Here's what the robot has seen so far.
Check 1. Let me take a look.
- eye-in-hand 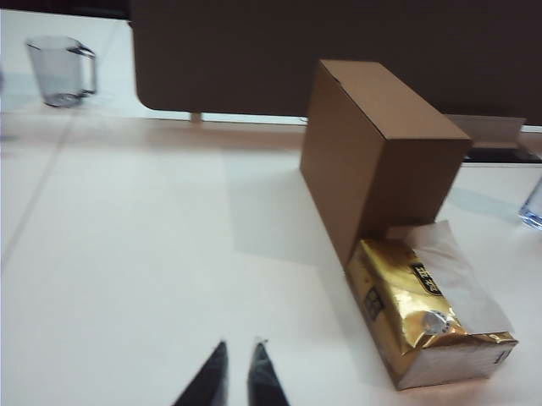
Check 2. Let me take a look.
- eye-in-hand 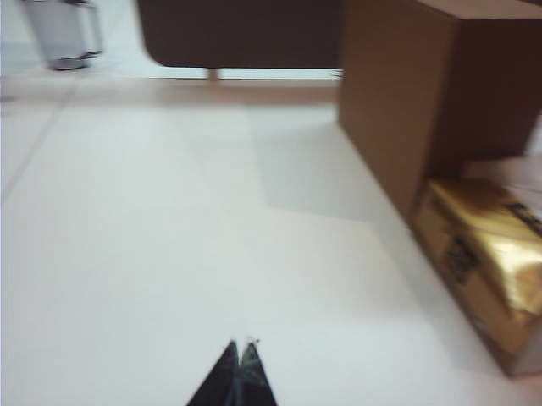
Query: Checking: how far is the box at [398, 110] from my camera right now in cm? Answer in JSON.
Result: {"value_cm": 34.5}
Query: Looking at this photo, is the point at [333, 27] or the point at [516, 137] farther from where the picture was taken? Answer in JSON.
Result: {"value": "point at [333, 27]"}
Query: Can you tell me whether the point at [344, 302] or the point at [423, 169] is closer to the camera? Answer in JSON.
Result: {"value": "point at [344, 302]"}
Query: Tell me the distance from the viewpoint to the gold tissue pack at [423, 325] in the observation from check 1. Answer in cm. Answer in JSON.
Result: {"value_cm": 32.2}
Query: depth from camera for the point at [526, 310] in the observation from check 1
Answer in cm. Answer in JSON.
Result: {"value_cm": 43.3}
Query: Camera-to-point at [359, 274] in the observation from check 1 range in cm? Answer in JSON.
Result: {"value_cm": 40.0}
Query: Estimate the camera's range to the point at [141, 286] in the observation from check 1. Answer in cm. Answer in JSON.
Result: {"value_cm": 39.0}
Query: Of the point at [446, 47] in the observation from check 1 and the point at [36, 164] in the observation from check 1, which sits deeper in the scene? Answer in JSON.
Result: {"value": "point at [446, 47] in the observation from check 1"}
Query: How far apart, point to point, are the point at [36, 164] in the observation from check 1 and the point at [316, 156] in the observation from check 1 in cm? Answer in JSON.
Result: {"value_cm": 39.2}
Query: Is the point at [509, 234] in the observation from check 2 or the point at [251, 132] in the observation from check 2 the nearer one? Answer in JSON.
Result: {"value": "point at [509, 234] in the observation from check 2"}
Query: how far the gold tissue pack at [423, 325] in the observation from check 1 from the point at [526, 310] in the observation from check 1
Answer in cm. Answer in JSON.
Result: {"value_cm": 19.3}
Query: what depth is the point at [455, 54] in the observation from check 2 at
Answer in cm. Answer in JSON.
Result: {"value_cm": 26.5}
